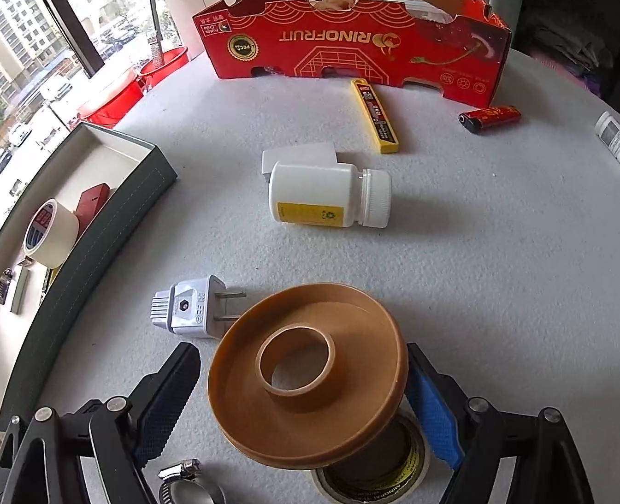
Query: What's the depth to the bench at pixel 501,276 in centimetres?
Result: 13.9 centimeters.
Query: Quick check: how far is the yellow utility knife at pixel 375,115 from point 199,231 in centimetres?
Result: 15.4 centimeters.
Query: Which is the more distant of point 475,102 and the grey two-pin plug at pixel 188,308?
Result: Point 475,102.
Query: Find which of the tan plastic spool at pixel 308,368 and the red fruit carton at pixel 354,41 lies farther from the camera.
Result: The red fruit carton.
Query: For the log: distance between the shallow dark-walled tray at pixel 78,248 and the red fruit carton at pixel 354,41 in centimetres?
Result: 26.8 centimeters.
